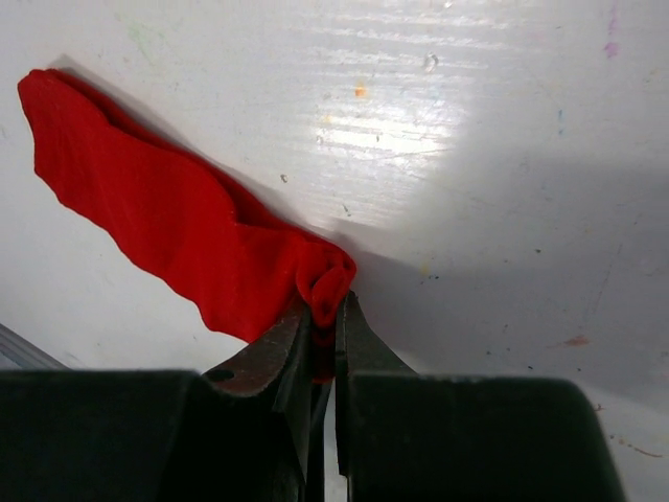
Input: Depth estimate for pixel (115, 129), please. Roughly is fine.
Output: The scene depth at pixel (115, 129) is 16 centimetres.
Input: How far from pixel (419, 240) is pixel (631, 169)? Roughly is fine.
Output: Measured point to point, pixel (631, 169) and pixel (419, 240) are 6 centimetres apart.
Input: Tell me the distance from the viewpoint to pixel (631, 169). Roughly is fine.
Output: Pixel (631, 169) lies at roughly 9 centimetres from the camera.
